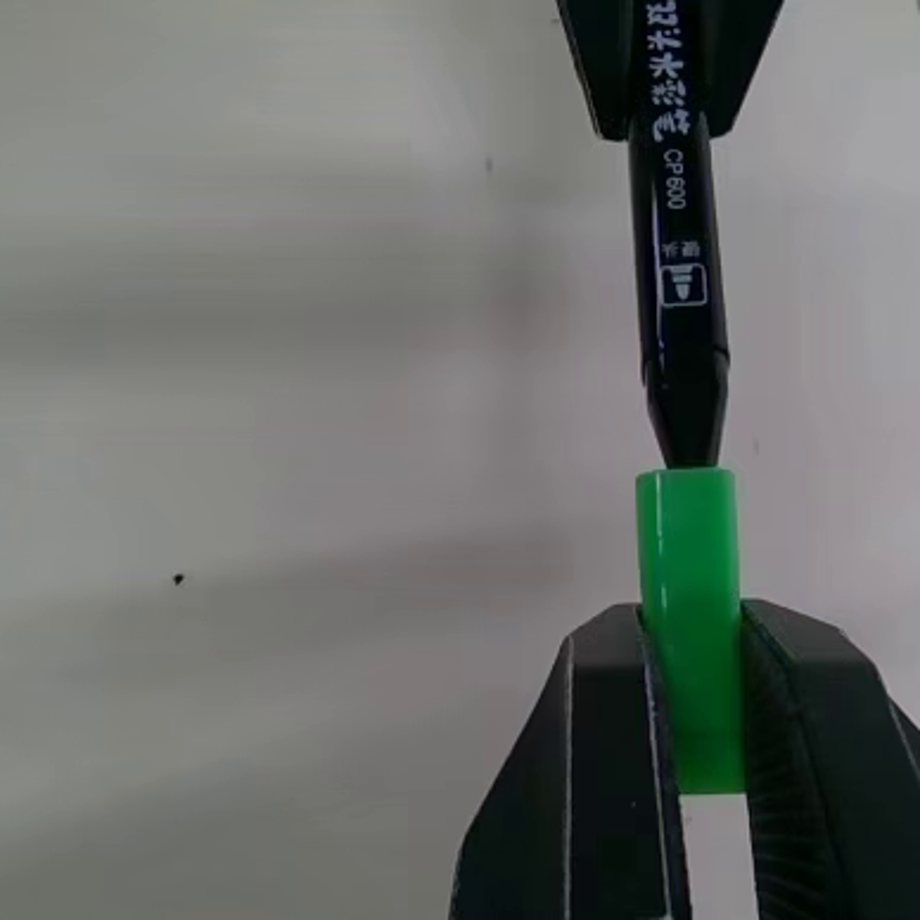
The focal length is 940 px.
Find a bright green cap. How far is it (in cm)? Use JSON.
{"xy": [686, 558], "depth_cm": 10.0}
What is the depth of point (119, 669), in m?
0.144
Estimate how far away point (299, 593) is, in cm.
16.0
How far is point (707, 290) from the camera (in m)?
0.120
